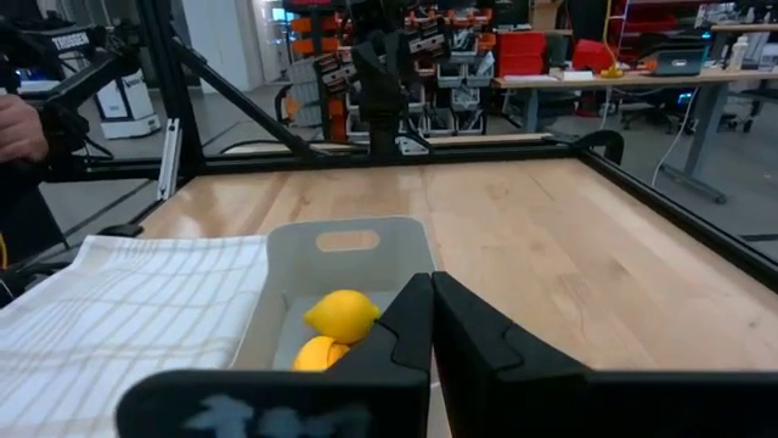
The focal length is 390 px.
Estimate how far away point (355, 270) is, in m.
0.354
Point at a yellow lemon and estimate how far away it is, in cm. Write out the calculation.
Position in the image: (344, 314)
Endpoints: (327, 335), (359, 292)
Apparent span = √((359 − 327)² + (335 − 292)²) = 54 px
Actual span ≈ 4.0 cm
Depth = focal length × actual span / apparent span = 390 × 4.0 / 54 = 28.9 cm
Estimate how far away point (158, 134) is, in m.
3.495
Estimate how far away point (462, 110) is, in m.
2.033
